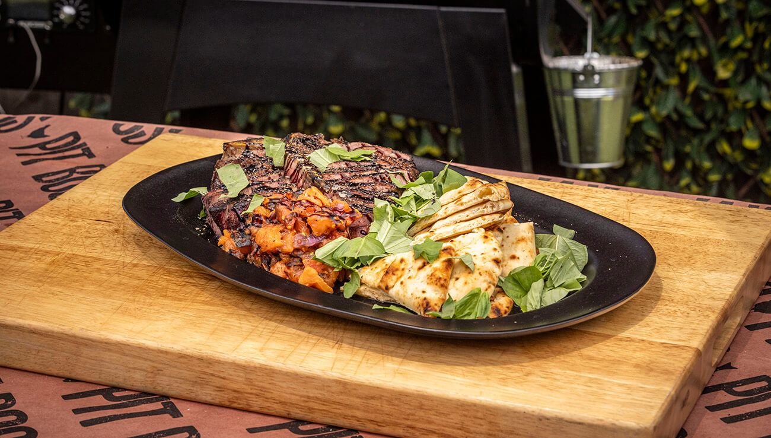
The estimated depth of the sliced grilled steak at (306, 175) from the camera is 76.1 cm.
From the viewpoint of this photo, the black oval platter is 63.6 cm away.
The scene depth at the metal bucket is 127.8 cm.
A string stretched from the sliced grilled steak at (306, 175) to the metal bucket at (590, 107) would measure 60.9 cm.
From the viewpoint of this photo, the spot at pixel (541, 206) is 79.0 cm away.
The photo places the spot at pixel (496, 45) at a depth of 122.0 cm.
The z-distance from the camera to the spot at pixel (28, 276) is 70.3 cm.
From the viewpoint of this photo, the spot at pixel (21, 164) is 96.2 cm away.
